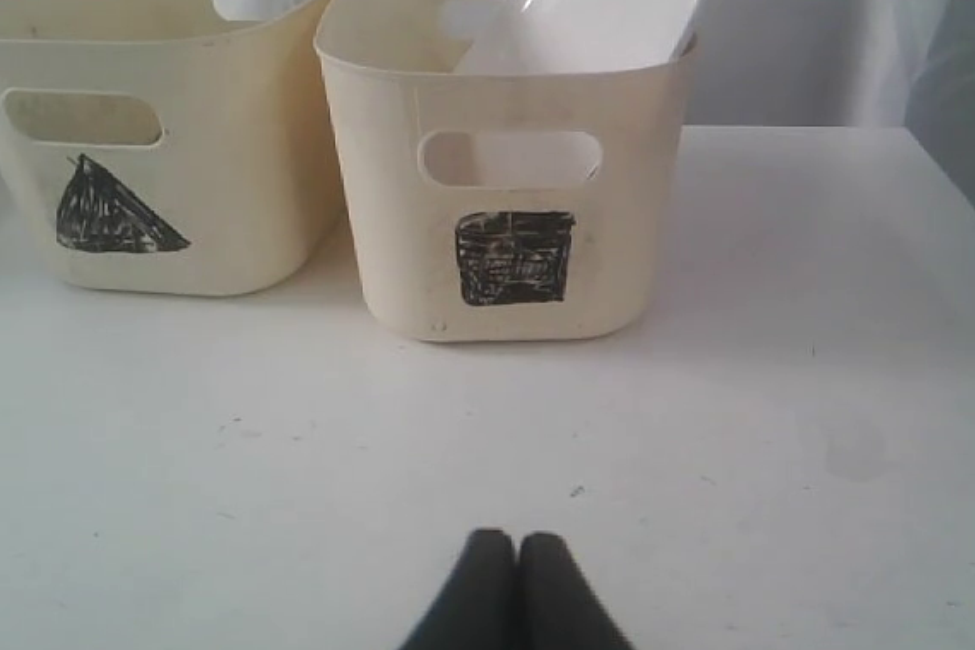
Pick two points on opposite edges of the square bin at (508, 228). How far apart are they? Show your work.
Physical span ≈ 15.3 cm
Edges: (341, 164), (673, 164)
Span in pixels = 673 - 341 = 332 px
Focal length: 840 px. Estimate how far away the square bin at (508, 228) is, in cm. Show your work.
Depth = focal length * physical span / span in pixels = 840 * 15.3 / 332 = 38.7 cm
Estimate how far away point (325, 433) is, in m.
0.384
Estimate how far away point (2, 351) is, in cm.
44.5
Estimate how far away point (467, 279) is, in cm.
41.3
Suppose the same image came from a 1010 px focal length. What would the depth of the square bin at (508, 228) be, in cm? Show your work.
Depth = focal length * physical span / span in pixels = 1010 * 15.3 / 332 = 46.5 cm
